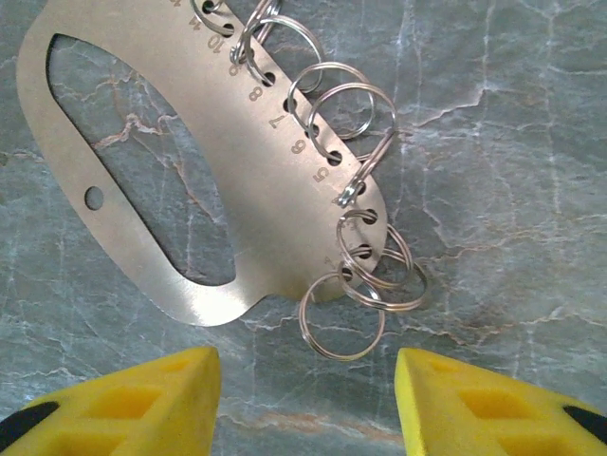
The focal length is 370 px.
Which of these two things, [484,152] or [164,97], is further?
[164,97]

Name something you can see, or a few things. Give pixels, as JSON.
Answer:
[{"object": "keyring", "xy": [324, 65]}]

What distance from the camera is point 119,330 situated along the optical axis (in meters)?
0.12

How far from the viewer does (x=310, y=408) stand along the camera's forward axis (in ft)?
0.36

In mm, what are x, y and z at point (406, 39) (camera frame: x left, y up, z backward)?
(-27, 50, -99)

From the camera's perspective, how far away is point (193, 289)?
11.7cm

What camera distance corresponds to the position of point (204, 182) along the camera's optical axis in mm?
115

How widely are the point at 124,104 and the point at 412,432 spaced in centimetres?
12.6

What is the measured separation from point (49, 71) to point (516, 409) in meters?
0.17

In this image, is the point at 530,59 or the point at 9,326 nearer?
the point at 530,59

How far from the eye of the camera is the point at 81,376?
0.13 metres

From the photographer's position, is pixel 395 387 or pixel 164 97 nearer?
pixel 395 387

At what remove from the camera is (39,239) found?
0.432 ft

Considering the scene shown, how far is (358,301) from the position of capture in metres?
0.10

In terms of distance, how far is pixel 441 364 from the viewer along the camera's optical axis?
8.0cm

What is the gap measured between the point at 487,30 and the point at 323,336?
9.2cm

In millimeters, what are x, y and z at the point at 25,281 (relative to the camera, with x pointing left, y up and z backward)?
(103, -21, -134)

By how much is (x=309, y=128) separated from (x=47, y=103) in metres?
0.10
